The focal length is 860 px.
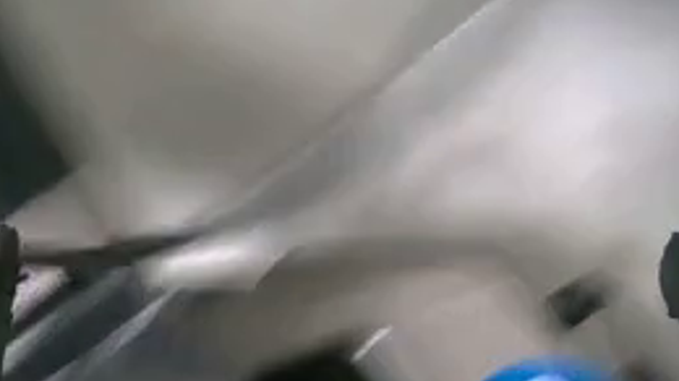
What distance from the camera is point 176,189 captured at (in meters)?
0.881

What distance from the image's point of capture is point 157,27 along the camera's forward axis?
0.747 metres

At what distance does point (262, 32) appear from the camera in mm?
807

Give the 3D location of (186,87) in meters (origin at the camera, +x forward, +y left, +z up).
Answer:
(0.803, 0.143, 0.095)

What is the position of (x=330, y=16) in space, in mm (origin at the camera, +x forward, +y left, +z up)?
(834, 10, 163)

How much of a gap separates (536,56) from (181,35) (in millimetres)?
365

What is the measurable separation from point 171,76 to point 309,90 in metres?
0.157

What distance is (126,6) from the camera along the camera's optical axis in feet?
2.355

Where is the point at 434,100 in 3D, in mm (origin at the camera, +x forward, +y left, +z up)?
(916, -98, 92)

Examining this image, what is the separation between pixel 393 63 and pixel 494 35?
111mm

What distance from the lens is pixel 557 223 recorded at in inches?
31.90

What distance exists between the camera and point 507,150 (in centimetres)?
86.2

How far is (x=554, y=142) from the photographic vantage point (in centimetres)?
84.9

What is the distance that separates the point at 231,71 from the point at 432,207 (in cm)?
23.8

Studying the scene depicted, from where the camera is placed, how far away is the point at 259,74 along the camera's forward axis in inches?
33.05

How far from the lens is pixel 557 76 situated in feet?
2.889
